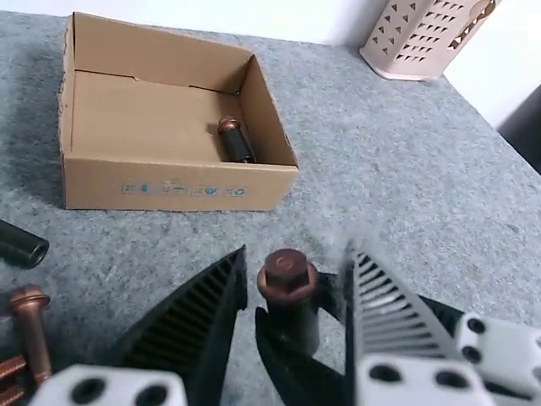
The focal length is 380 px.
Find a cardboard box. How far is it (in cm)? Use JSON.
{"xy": [147, 92], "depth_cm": 34.1}
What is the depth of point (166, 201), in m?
0.26
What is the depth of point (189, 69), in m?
0.35
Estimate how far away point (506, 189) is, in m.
0.47
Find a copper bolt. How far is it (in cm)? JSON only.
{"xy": [27, 300], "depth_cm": 18.9}
